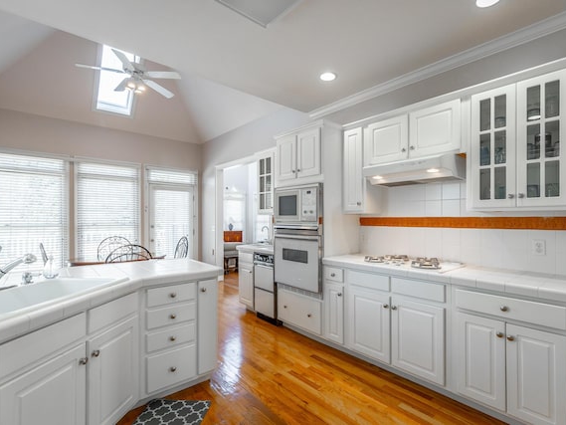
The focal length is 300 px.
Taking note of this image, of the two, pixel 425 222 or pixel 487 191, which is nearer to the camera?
pixel 487 191

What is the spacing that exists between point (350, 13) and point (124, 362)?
2738 millimetres

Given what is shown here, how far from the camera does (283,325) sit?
3695mm

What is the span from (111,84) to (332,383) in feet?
18.8

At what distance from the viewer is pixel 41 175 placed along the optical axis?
4876mm

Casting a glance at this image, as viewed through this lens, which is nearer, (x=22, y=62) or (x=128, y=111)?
(x=22, y=62)

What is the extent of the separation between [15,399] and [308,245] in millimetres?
2410

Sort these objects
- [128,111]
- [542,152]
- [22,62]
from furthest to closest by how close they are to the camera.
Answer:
[128,111] → [22,62] → [542,152]

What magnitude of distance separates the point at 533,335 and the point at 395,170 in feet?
4.79

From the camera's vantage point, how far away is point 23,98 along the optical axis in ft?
15.2

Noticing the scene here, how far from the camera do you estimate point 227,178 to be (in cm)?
1006

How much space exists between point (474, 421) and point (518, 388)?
1.20 feet

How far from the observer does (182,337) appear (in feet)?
7.51

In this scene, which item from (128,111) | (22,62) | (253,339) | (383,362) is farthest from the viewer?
(128,111)

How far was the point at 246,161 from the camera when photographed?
5.32m

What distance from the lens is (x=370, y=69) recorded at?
9.15 ft

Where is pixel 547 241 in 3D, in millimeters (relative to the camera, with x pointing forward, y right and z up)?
(2149, 1940, -211)

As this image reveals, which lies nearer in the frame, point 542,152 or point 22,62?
point 542,152

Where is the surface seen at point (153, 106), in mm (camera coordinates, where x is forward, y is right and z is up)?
(5635, -2371, 1942)

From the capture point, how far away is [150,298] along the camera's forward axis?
2.16 metres

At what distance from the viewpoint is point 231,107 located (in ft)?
16.9

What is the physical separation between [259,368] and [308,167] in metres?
2.03

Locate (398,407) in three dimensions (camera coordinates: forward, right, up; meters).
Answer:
(2.09, 0.81, -1.37)
